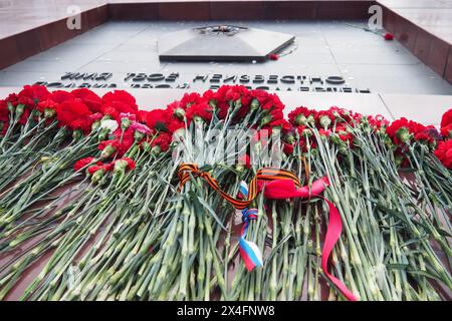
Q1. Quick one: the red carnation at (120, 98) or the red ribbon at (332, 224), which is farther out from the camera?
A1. the red carnation

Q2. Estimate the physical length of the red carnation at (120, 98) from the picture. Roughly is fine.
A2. 8 centimeters

